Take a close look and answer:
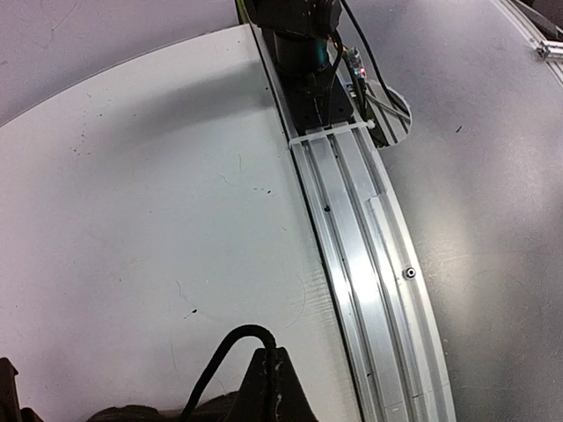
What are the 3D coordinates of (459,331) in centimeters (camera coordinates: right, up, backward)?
(18.3, -12.4, -23.9)

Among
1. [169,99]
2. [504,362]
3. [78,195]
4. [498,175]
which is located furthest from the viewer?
[169,99]

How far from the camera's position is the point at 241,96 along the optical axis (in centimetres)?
36.9

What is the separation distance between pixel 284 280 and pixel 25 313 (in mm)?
360

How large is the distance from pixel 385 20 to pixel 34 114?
2.077 feet

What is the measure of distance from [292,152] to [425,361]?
261 millimetres

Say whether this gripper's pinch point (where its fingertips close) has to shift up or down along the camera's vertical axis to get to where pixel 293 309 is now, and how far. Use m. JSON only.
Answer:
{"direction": "down", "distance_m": 0.048}

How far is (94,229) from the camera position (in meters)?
0.325

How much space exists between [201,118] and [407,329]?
0.335 metres

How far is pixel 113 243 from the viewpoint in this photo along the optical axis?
12.45 inches

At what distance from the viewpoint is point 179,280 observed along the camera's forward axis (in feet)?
0.967

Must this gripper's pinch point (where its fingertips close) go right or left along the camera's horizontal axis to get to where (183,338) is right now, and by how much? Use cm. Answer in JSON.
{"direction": "left", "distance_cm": 9.2}

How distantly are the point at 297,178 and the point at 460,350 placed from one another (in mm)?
250

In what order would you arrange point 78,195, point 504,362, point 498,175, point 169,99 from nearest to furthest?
1. point 504,362
2. point 498,175
3. point 78,195
4. point 169,99

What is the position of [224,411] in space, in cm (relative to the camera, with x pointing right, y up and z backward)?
(-4.6, -19.4, -23.4)

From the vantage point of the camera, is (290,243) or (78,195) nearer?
(290,243)

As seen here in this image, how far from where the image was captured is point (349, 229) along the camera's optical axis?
28.7 centimetres

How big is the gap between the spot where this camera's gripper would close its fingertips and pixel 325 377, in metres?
0.198

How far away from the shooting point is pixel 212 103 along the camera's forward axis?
36.9cm

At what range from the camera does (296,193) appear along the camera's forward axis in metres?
0.316

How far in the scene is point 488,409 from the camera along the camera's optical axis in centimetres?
20.4

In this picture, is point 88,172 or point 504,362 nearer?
point 504,362

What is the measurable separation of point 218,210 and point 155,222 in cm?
7.6

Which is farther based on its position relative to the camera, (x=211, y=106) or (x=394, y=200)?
(x=211, y=106)

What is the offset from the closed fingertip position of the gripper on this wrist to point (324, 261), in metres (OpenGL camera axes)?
(0.049, -0.003, -0.195)

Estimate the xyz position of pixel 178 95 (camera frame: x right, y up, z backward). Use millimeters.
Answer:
(-132, 152, -381)

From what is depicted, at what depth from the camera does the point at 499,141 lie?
30.1cm
